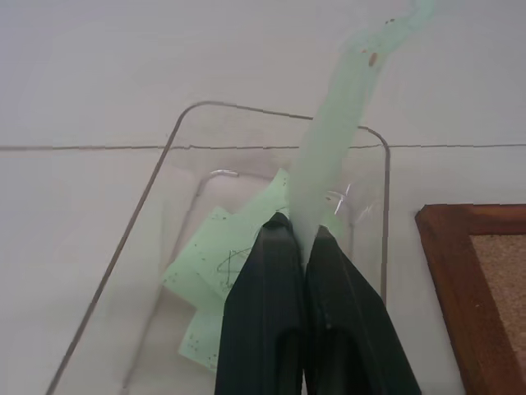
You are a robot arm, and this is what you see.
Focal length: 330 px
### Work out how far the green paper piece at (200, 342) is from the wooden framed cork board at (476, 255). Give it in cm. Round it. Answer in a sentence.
Measured in 3D, the distance from the green paper piece at (200, 342) to the wooden framed cork board at (476, 255) is 15 cm.

